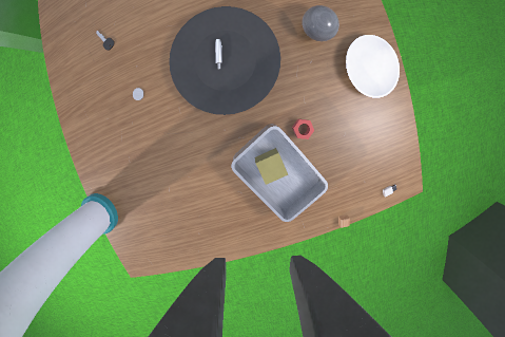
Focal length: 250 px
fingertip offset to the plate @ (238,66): Left 0.016 m, up 0.154 m, forward 0.291 m
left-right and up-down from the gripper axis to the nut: Right 0.102 m, up 0.041 m
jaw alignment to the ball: Right 0.111 m, up 0.219 m
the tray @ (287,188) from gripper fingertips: 0.299 m
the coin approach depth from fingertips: 0.296 m
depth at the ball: 0.329 m
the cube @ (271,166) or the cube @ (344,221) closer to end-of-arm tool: The cube @ (271,166)
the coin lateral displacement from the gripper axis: Left 0.199 m
